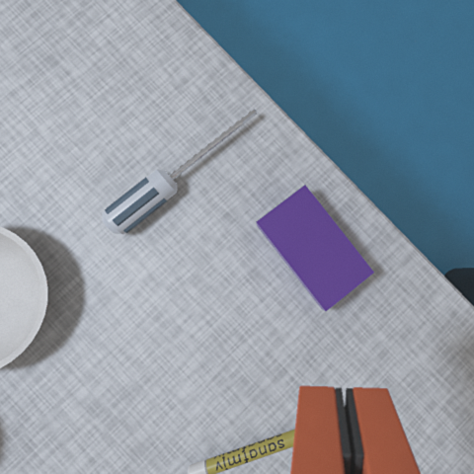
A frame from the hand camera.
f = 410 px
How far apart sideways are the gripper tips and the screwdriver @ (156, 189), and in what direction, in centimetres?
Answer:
8.7 centimetres to the left
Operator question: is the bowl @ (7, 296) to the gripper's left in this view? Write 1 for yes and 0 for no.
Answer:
1
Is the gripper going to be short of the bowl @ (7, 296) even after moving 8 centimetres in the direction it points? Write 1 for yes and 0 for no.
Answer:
1
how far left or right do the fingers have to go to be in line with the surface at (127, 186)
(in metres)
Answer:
0.109 metres to the left
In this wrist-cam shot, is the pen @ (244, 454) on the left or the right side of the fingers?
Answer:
Left
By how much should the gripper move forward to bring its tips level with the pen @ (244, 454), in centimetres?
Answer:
9.7 centimetres
